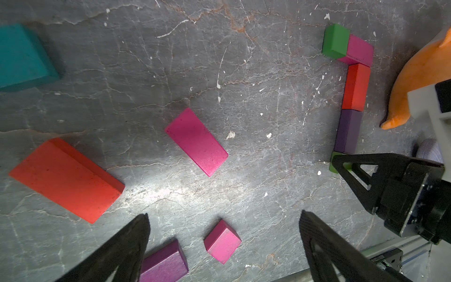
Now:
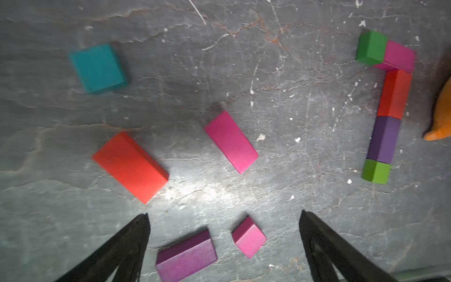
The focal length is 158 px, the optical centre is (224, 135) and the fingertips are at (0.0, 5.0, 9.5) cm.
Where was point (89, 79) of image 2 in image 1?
out of view
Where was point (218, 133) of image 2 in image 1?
[182, 134]
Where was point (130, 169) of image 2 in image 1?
[69, 184]
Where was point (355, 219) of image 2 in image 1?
[325, 208]
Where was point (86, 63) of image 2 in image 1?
out of view
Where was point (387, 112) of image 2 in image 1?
[351, 105]
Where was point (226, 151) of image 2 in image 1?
[192, 153]
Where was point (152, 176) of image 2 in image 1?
[101, 189]
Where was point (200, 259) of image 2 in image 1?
[169, 274]
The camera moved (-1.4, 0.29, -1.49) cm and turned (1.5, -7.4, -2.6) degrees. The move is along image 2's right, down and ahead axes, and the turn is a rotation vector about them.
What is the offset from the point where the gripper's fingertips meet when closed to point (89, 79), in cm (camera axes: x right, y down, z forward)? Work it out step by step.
Same point in image 1: out of view, so can't triangulate
Depth ≈ 12.7 cm
Right of the camera ≈ -10.9 cm
Down from the camera ≈ -4.2 cm
Offset = (right, down, depth) − fingertips = (-10.9, -4.2, 12.7) − (0.0, 5.0, 9.5) = (-10.9, -9.2, 3.2) cm
Is that point where the fingertips would close? no
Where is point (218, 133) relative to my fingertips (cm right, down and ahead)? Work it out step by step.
Same point in image 1: (182, 134)
Lens distortion: small
Without the rotation = (182, 134) rotated by (-1.5, 7.4, 2.6) degrees = (203, 137)
Shift in x = 203 − 218 = -15 px
Pixels from centre = 203 − 224 = -21 px
Depth = (focal length × move right − pixels from centre × move ahead) ÷ shift = (158 × (-1.4) − (-21) × (-1.49)) ÷ (-15) = (-221.2 − 31.29) ÷ (-15) = -252.49 ÷ (-15) = 16.8 cm
Right of the camera = (x − centre x) × depth ÷ focal length = (218 − 224) × 16.8 ÷ 158 = -0.6 cm
Down from the camera = (y − centre y) × depth ÷ focal length = (133 − 135) × 16.8 ÷ 158 = -0.2 cm
Offset = (right, down, depth) − fingertips = (-0.6, -0.2, 16.8) − (0.0, 5.0, 9.5) = (-0.6, -5.2, 7.3) cm
Is that point where the fingertips would close? no
